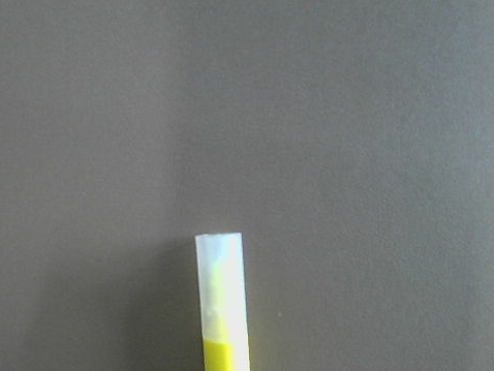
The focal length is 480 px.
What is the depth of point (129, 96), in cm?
16.5
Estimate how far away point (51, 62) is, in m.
0.164
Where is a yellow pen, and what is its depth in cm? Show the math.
Pixel: (217, 250)
Edge pixels: (205, 366), (248, 363)
Size in pixels = √((248 − 205)² + (366 − 363)²) = 43 px
True size ≈ 1.5 cm
Depth = focal length × true size / size in pixels = 480 × 1.5 / 43 = 16.7 cm
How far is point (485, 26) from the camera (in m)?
0.164
